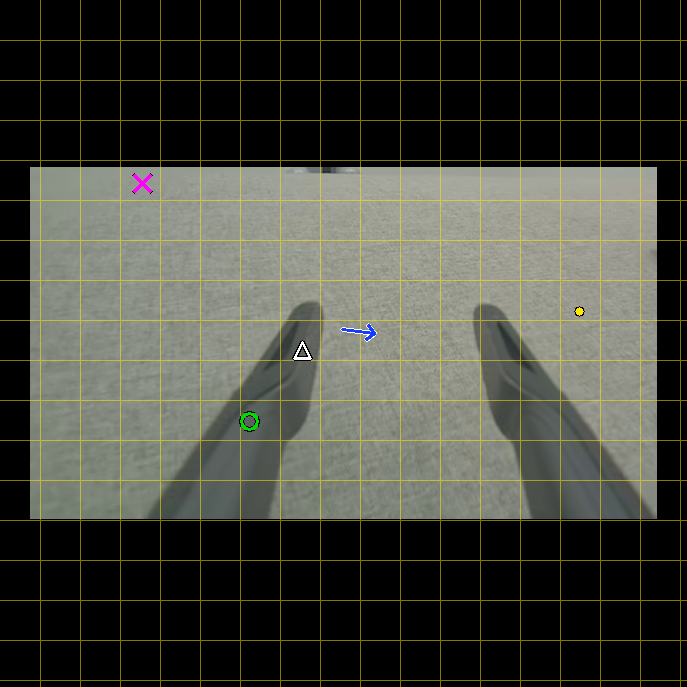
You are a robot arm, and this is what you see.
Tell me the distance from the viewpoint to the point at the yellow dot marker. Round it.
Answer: 17 cm
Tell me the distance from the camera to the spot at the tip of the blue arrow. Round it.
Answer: 15 cm
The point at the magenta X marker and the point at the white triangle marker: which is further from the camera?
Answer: the point at the magenta X marker
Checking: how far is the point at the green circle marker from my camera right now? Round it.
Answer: 8 cm
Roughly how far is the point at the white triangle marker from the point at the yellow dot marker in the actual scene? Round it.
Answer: 14 cm
